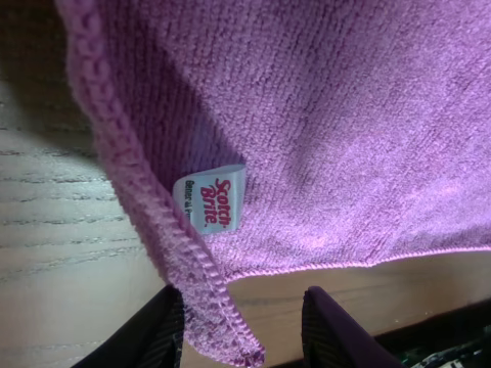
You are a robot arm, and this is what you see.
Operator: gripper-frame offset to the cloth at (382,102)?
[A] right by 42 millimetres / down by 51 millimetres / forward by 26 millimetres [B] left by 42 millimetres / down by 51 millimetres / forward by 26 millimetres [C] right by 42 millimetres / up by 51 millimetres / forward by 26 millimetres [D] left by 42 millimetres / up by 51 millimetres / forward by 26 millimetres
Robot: C
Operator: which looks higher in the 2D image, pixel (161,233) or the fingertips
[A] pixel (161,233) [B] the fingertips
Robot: A
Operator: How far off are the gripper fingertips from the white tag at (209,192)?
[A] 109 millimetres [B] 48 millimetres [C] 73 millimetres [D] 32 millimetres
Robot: D
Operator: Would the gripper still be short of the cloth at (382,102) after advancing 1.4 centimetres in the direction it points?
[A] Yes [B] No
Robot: A
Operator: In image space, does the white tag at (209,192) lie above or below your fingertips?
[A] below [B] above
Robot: B
